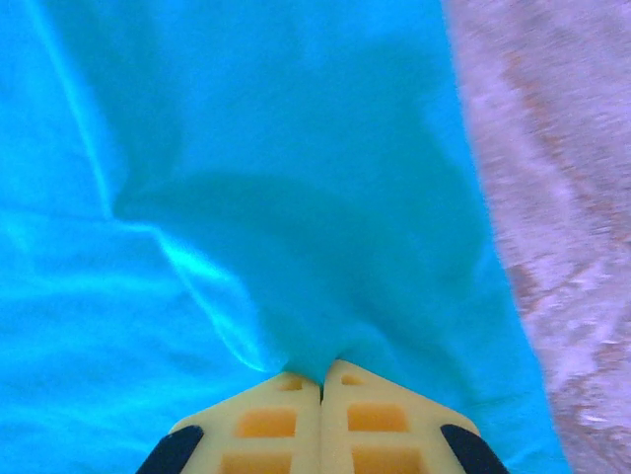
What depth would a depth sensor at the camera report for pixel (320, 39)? 3.9 inches
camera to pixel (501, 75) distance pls 4.3 inches
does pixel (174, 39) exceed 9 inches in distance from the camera No
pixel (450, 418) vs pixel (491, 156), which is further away Pixel (491, 156)
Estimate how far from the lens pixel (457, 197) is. 4.5 inches
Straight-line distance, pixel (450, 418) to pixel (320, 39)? 3.6 inches
